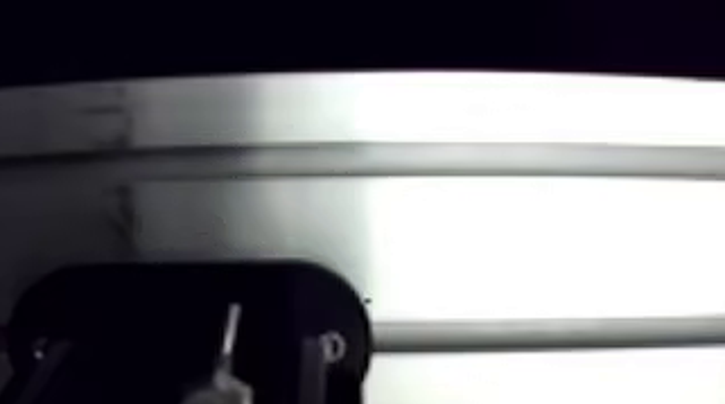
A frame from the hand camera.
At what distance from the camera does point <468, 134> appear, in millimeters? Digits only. 235
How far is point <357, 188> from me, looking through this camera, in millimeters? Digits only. 237
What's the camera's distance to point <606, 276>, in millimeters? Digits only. 239
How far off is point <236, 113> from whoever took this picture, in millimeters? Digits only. 235
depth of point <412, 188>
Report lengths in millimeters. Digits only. 237
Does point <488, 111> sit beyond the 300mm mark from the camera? No.
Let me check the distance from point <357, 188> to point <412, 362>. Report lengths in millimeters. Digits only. 51
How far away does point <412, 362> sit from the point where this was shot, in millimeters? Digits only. 242
